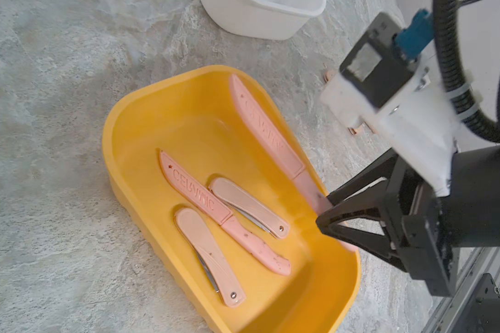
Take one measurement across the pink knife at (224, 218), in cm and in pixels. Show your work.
Physical span ≈ 16.4 cm
Edge pixels: (159, 161), (288, 274)
Apparent span = √((288 - 159)² + (274 - 161)²) = 171 px
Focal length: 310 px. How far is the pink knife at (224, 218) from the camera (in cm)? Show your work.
Distance = focal length × physical span / apparent span = 310 × 16.4 / 171 = 29.7 cm
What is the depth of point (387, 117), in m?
0.154
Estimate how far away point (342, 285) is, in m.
0.315
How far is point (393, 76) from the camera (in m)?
0.150
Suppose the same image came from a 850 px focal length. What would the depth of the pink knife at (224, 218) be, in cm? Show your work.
Distance = focal length × physical span / apparent span = 850 × 16.4 / 171 = 81.5 cm
